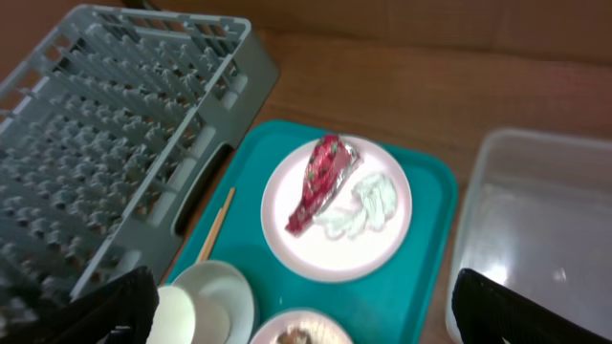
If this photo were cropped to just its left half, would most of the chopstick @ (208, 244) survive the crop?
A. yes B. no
A. yes
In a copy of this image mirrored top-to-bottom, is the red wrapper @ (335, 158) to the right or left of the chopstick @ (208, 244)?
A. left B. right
B. right
